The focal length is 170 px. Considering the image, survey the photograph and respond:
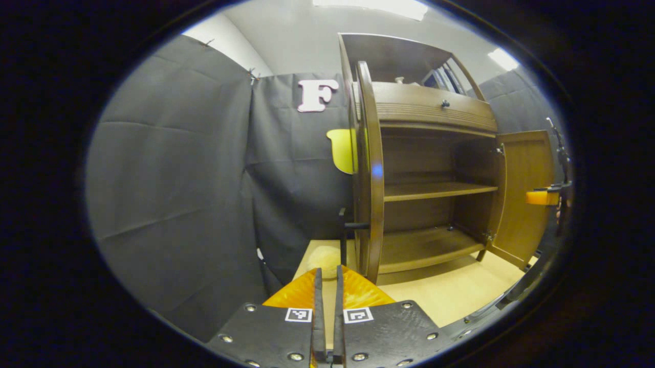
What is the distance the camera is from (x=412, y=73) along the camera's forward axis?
2.201 feet

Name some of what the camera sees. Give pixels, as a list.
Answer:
- handle [348,227]

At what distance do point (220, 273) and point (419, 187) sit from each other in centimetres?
93.1

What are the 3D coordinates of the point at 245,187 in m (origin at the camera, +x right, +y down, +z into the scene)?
(-0.453, 0.010, 0.836)

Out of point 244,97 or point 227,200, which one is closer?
point 227,200

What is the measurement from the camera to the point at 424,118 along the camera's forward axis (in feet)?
1.245

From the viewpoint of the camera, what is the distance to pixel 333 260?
0.556 m

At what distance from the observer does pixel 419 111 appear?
381 millimetres

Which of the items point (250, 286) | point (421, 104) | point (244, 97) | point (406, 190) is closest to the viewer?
point (421, 104)

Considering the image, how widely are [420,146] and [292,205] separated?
0.805 metres

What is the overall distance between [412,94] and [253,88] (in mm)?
1089

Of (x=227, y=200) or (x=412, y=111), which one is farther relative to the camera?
(x=227, y=200)

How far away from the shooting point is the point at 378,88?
39.0 centimetres

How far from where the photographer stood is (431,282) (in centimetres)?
44.6

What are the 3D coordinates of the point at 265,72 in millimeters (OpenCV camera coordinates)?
(-850, -1796, 1629)

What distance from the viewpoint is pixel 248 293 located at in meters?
0.606

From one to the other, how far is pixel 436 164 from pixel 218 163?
1100 mm

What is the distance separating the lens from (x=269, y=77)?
93.3 cm
